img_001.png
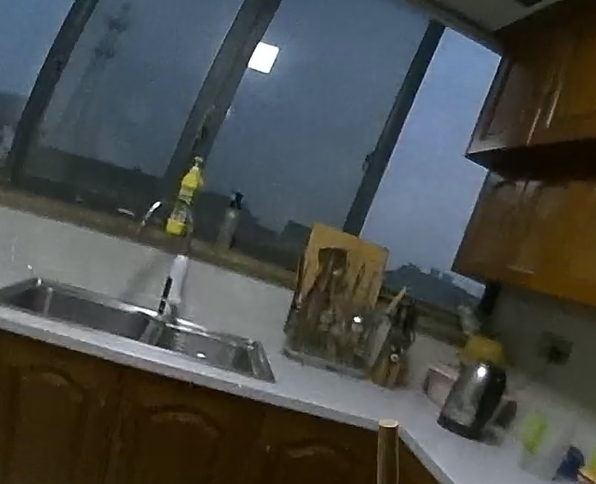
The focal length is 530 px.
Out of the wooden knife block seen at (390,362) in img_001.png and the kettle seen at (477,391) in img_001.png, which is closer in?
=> the kettle
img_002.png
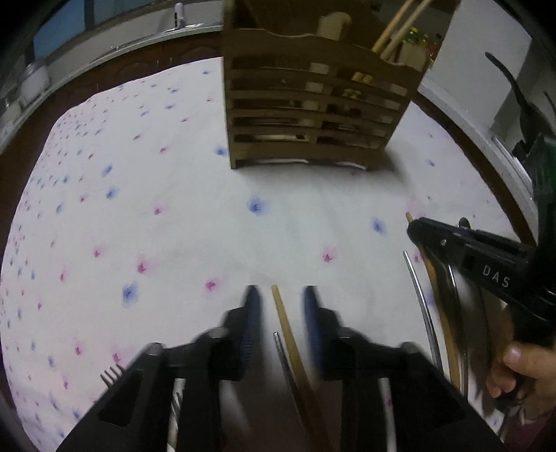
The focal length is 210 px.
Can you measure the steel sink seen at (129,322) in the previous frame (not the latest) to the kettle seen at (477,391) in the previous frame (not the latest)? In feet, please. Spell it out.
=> three feet
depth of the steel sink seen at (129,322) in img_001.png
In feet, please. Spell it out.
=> five feet
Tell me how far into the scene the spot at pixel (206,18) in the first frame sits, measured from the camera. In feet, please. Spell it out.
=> six feet
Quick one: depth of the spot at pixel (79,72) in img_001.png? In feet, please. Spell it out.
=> six feet
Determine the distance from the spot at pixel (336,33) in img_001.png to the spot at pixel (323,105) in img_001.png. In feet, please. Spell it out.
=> one foot
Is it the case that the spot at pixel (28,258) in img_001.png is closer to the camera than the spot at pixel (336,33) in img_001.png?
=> yes
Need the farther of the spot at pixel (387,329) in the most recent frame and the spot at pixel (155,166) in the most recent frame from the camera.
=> the spot at pixel (155,166) in the most recent frame
